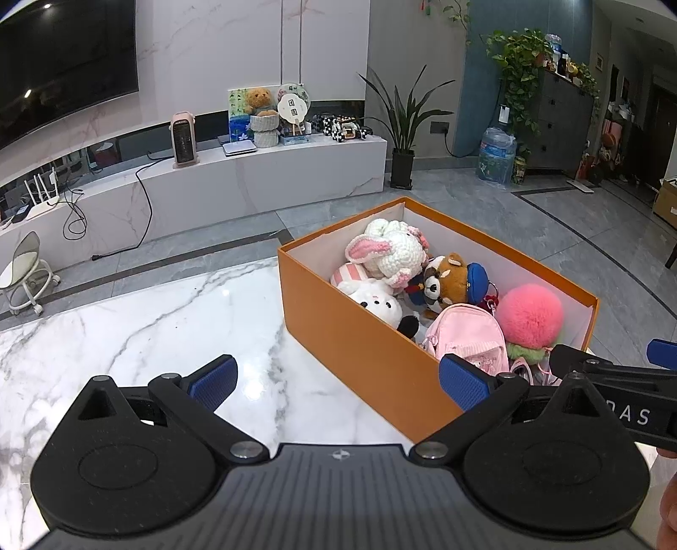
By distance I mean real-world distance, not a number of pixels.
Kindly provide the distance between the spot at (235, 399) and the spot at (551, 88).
~2.75 m
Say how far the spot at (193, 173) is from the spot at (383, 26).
~1.33 m
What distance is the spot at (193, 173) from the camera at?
~1.21 m
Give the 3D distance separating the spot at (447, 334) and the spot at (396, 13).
~1.92 m
